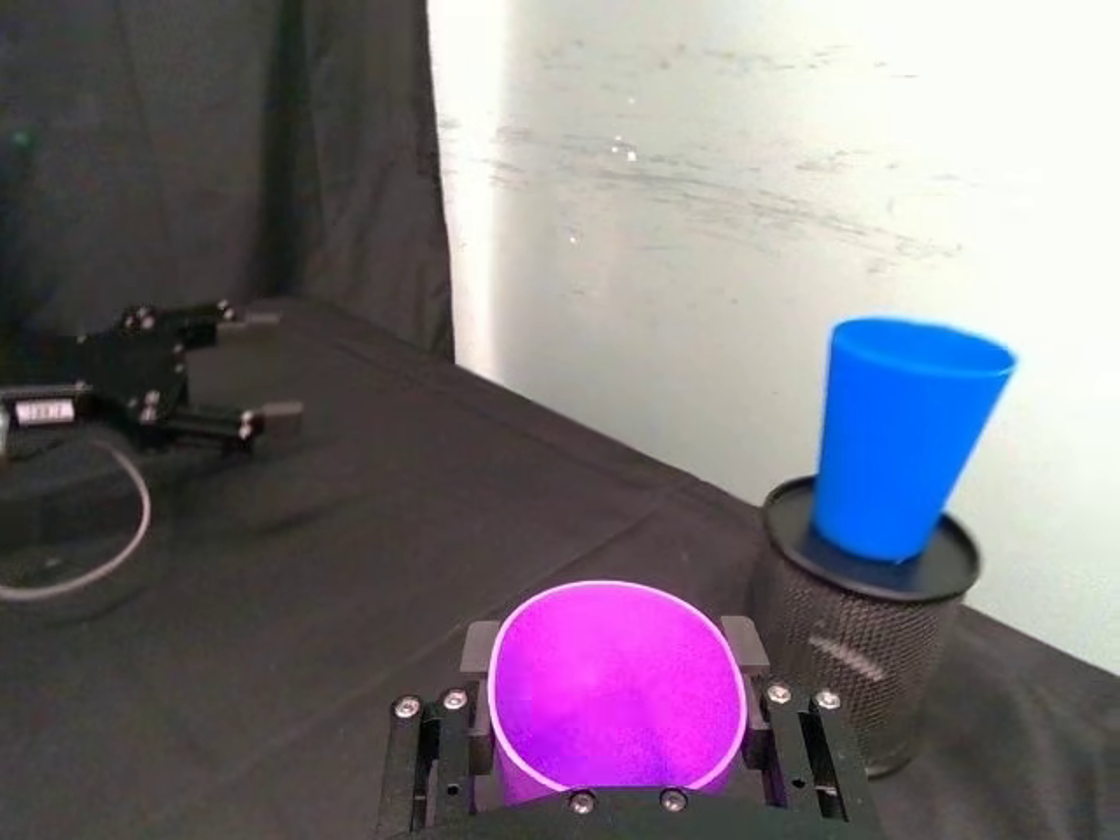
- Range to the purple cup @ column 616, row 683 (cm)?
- 16.8 centimeters
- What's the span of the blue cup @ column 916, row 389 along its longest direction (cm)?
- 9.4 centimeters
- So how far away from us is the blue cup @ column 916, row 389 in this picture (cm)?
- 22.9 centimeters
